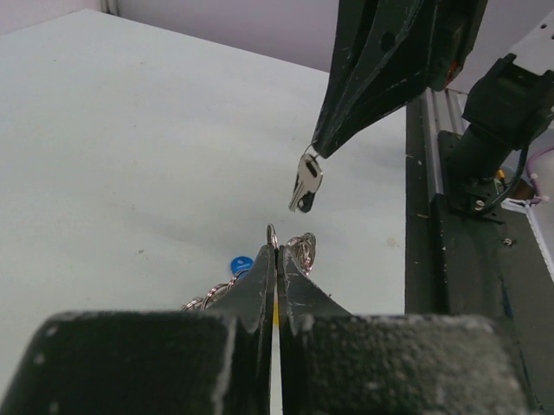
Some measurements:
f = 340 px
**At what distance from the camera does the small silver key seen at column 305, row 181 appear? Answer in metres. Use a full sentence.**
The depth of the small silver key seen at column 305, row 181 is 0.23 m.

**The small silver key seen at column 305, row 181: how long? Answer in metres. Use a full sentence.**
The longest side of the small silver key seen at column 305, row 181 is approximately 0.04 m.

